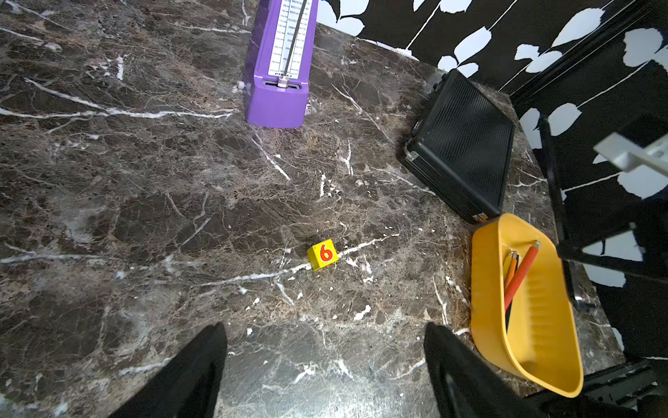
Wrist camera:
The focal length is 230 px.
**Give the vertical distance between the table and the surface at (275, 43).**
4.3in

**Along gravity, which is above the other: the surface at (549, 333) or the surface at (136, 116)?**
the surface at (549, 333)

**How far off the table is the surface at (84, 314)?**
0.0in

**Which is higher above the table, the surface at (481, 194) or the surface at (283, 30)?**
the surface at (283, 30)

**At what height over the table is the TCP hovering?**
8.1in

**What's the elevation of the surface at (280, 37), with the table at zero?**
4.5in

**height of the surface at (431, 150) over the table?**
2.3in

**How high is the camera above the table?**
12.1in

